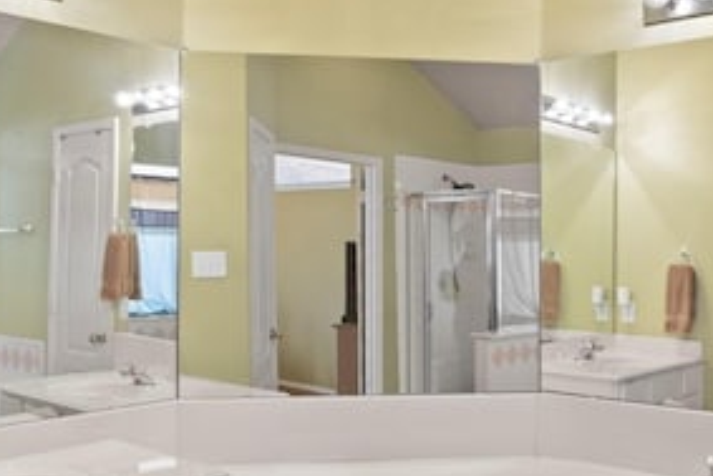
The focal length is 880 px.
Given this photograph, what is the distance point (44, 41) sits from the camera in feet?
8.48

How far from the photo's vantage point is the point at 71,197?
2.62m

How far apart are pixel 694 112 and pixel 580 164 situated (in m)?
0.38

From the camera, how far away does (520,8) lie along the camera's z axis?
2.69 meters

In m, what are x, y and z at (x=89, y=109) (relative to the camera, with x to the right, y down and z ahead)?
(-0.72, -0.35, 2.64)

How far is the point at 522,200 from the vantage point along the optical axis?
8.64 ft

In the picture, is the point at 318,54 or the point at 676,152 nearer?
the point at 676,152

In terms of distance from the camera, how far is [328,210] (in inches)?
108

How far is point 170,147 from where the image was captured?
2.75 m

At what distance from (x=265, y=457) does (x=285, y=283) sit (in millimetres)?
521

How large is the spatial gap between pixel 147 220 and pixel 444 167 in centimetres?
88

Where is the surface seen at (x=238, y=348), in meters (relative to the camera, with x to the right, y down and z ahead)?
(-0.34, 0.33, 2.74)

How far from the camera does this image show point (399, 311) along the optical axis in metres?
2.70

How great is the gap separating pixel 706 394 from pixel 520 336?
23.9 inches

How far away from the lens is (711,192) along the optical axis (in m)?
2.23

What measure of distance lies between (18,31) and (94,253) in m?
0.61

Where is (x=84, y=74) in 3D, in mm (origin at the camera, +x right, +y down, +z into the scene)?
(-726, -448, 2636)

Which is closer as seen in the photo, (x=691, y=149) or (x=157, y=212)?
(x=691, y=149)

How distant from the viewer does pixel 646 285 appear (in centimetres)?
237

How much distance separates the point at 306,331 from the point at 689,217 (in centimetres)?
118
